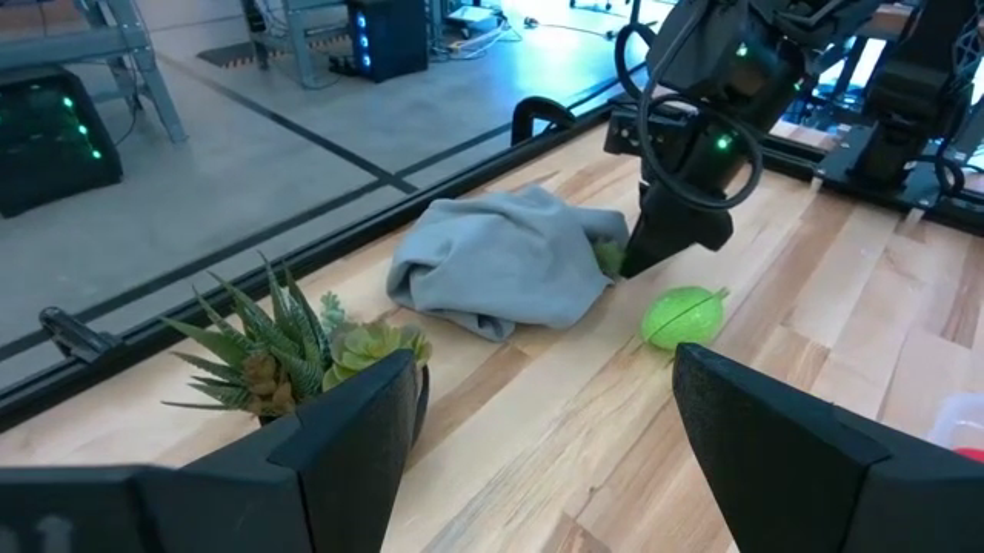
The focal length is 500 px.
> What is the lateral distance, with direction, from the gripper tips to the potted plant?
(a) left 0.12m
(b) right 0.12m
a
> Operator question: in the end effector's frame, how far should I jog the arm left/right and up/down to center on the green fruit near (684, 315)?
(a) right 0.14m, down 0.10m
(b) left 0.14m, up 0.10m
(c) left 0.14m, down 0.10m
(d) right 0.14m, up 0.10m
a
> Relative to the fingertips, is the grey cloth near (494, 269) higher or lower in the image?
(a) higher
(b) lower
a
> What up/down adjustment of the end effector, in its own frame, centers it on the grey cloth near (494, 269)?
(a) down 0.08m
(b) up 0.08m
a
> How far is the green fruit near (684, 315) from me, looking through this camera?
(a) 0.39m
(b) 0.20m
a
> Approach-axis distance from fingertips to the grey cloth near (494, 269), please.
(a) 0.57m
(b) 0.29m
b
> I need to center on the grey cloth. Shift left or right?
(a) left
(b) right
a
